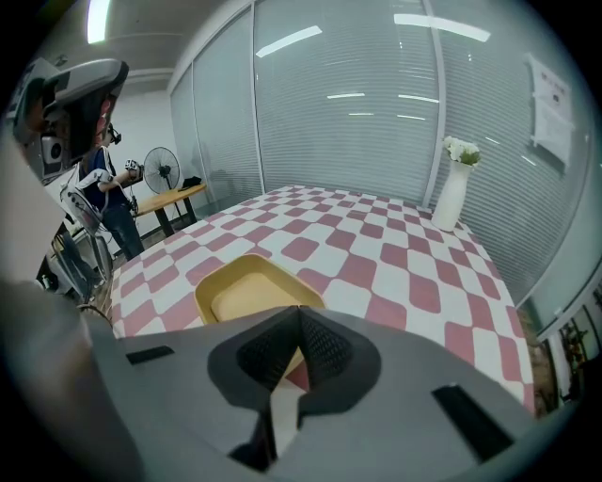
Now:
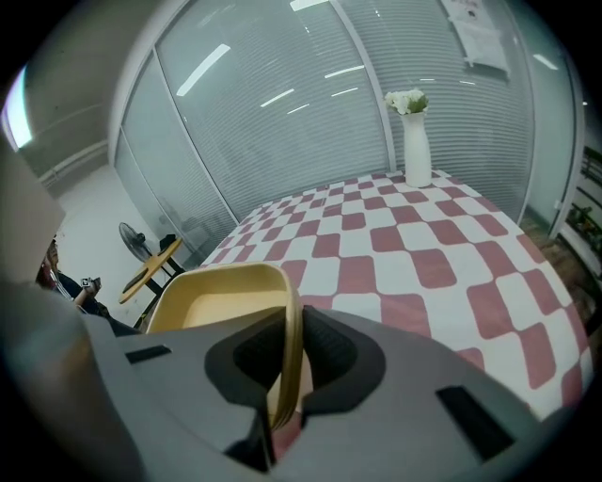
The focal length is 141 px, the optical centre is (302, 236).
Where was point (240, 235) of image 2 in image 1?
[265, 202]
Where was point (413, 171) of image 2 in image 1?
[441, 214]
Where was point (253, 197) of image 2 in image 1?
[288, 175]
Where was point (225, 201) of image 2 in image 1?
[261, 168]
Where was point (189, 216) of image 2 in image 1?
[220, 168]
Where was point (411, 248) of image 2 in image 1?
[412, 271]
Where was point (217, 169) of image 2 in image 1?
[267, 137]
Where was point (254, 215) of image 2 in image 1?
[284, 190]
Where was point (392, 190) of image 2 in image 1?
[416, 221]
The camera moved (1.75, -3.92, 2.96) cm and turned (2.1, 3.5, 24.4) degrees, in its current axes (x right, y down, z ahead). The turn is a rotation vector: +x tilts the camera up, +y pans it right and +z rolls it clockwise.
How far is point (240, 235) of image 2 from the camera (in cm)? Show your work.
Match in image 1: (265, 202)
Lens distortion: small
With the camera's turn undone = (265, 202) rotated by (-2.1, -3.5, -24.4) degrees = (246, 227)
Disparity in y = 227 - 235 = -8 px, too small to triangulate
Depth by eye ≈ 58.5 cm
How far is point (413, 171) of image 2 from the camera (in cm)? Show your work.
Match in image 1: (441, 214)
Lens distortion: too large to triangulate
Depth by eye ≈ 38.0 cm
